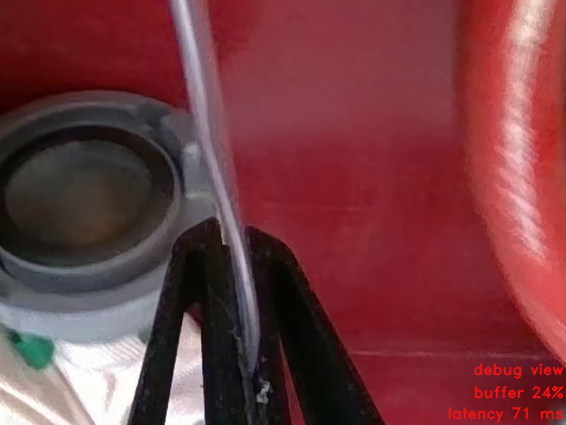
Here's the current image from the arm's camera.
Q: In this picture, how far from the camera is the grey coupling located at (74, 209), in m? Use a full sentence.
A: The grey coupling located at (74, 209) appears at a camera distance of 0.25 m.
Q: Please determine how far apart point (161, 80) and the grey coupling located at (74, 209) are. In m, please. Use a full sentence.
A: A straight line from point (161, 80) to the grey coupling located at (74, 209) would be 0.07 m long.
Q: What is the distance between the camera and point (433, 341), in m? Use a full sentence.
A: Point (433, 341) lies at roughly 0.47 m from the camera.
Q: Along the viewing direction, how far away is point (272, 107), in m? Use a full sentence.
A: Point (272, 107) lies at roughly 0.30 m from the camera.
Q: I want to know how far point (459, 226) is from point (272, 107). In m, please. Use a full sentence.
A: The actual distance between point (459, 226) and point (272, 107) is close to 0.12 m.
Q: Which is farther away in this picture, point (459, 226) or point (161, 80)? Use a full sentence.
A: Of point (459, 226) and point (161, 80), the one farther from the camera is point (459, 226).
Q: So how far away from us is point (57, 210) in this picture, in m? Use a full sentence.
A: Point (57, 210) has a depth from the camera of 0.25 m.
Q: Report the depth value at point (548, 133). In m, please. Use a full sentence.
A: The picture puts point (548, 133) at a depth of 0.15 m.
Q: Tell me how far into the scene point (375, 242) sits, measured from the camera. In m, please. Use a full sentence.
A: The camera is separated from point (375, 242) by 0.38 m.
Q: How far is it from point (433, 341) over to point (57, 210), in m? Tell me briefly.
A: Straight-line distance, point (433, 341) to point (57, 210): 0.29 m.
